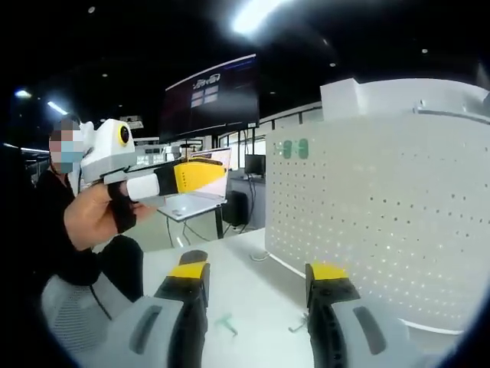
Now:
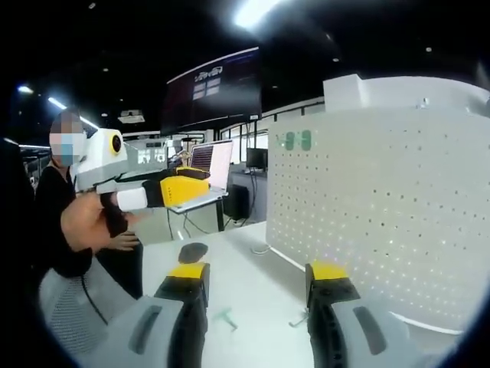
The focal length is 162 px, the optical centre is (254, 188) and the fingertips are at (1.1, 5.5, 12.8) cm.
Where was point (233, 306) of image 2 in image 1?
[233, 312]
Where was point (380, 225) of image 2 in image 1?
[377, 230]
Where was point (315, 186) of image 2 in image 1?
[312, 194]
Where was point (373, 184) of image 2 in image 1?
[370, 191]
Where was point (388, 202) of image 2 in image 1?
[385, 208]
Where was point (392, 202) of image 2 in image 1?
[388, 208]
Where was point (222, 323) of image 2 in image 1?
[223, 329]
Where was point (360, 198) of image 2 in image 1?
[358, 205]
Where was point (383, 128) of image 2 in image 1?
[379, 136]
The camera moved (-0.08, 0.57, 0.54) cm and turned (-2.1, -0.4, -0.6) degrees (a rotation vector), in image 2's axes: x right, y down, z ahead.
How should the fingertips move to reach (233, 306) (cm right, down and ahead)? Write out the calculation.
Same point in image 1: (233, 312)
Lens distortion: too large to triangulate
Depth by eye ≈ 25.5 cm
Right of the camera ≈ -4.2 cm
Down from the camera ≈ 23.2 cm
From the fingertips = (right, down, depth) - fingertips = (-4.2, 23.2, 25.5) - (1.1, 5.5, 12.8) = (-5.3, 17.7, 12.7) cm
Between the fingers? no
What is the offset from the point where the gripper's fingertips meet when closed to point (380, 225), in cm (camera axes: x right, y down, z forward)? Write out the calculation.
Same point in image 1: (377, 230)
Lens distortion: too large to triangulate
Depth by eye ≈ 20.7 cm
Right of the camera ≈ 21.0 cm
Down from the camera ≈ 6.1 cm
From the fingertips = (right, down, depth) - fingertips = (21.0, 6.1, 20.7) - (1.1, 5.5, 12.8) = (19.9, 0.6, 7.9) cm
Between the fingers? no
